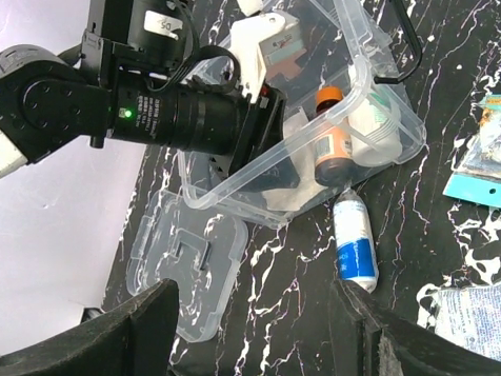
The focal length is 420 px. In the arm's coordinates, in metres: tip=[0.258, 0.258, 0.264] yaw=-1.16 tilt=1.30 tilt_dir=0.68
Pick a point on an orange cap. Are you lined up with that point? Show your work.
Orange cap: at (329, 93)
Where the gripper would land if lowered straight down: (474, 329)
Error right in the image ≈ -0.095 m
Error up in the image ≈ 0.243 m
Image right, in the arm's axes = (cos(yaw), sin(yaw)) = (cos(-1.16), sin(-1.16)) = (0.399, -0.917)
Image up, in the arm's axes = (-sin(yaw), cos(yaw)) = (0.917, 0.399)
Move = error right * image right + error up * image up = -0.095 * (0.399, -0.917) + 0.243 * (0.917, 0.399) = (0.185, 0.184) m
Goal = tip + move = (0.258, 0.258) + (0.185, 0.184) = (0.443, 0.442) m
Length of the move = sqrt(0.185^2 + 0.184^2) = 0.261 m
Lined up (within 0.02 m)? 0.261 >= 0.02, so no
